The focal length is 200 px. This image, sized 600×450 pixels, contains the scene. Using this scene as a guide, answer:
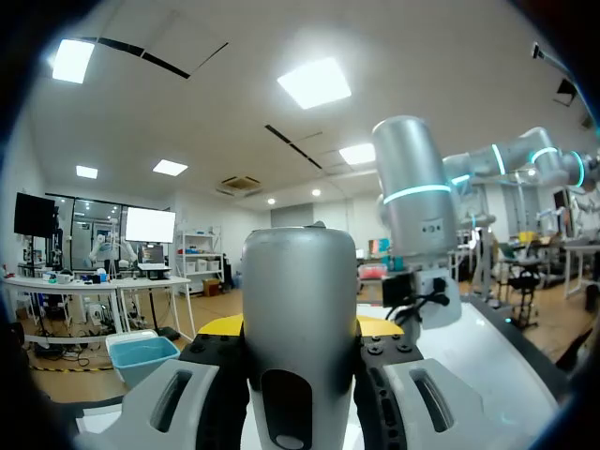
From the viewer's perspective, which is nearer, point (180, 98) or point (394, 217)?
point (394, 217)

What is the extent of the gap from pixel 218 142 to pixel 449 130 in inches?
140.23

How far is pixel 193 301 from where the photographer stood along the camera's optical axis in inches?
138.24

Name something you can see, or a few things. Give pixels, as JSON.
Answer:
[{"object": "probe", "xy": [301, 319]}]

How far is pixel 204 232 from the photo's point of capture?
4765 millimetres

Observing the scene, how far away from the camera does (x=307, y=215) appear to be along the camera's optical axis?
603.1 cm

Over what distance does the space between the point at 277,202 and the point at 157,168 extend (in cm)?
347.0

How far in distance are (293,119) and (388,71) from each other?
1.337 m

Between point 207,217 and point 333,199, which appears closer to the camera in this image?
point 207,217

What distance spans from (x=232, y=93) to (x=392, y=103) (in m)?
1.840

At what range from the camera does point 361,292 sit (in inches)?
162.37

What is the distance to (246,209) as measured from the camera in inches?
235.41

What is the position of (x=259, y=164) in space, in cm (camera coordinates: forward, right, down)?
(346.2, -84.4, -125.5)

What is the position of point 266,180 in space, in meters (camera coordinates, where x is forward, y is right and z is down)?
(4.271, -0.850, -1.156)

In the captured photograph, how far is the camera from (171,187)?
3929mm

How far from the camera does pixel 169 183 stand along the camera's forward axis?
3.676 m

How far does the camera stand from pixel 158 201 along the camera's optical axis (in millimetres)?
4448

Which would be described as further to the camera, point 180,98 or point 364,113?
point 364,113
